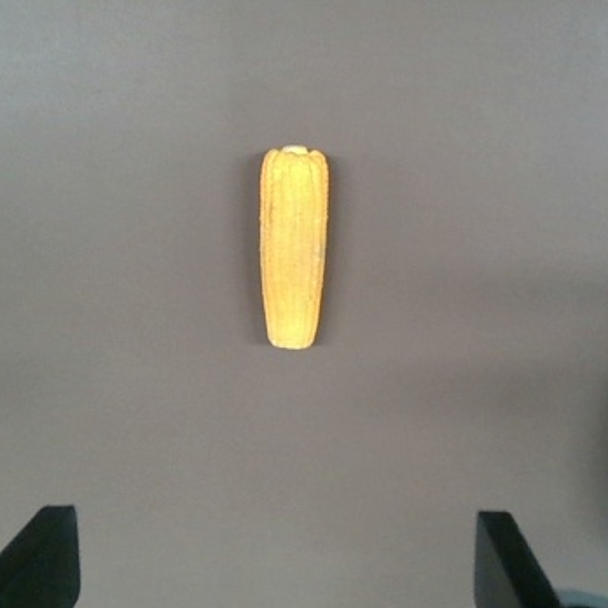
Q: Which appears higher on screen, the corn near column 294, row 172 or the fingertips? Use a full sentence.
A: In the picture, the corn near column 294, row 172 appears higher than the fingertips.
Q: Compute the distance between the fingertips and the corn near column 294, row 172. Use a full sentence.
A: Right now, the corn is 35.6 cm from the gripper tips.
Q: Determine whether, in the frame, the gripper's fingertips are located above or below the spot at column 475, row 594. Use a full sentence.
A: The gripper's fingertips appear above the spot at column 475, row 594 in the frame.
